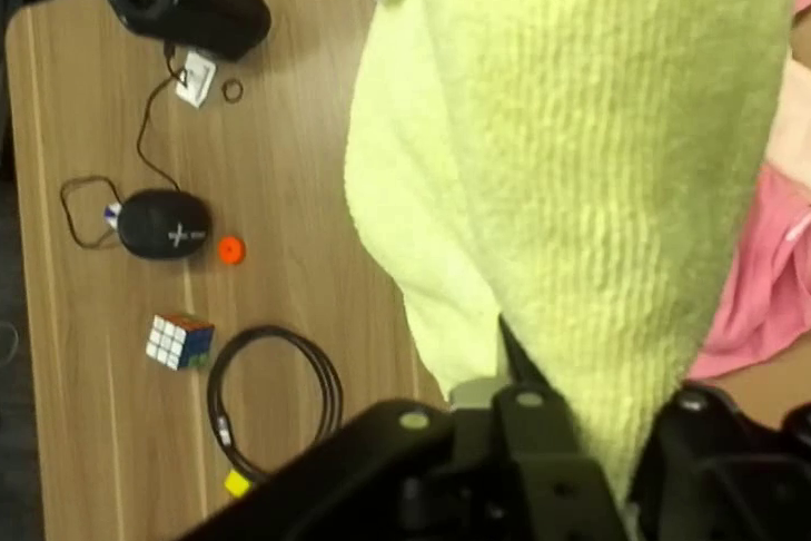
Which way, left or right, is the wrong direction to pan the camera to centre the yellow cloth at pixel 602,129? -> left
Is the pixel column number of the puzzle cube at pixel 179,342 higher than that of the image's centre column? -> no
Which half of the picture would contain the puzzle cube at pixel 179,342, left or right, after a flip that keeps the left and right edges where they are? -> left
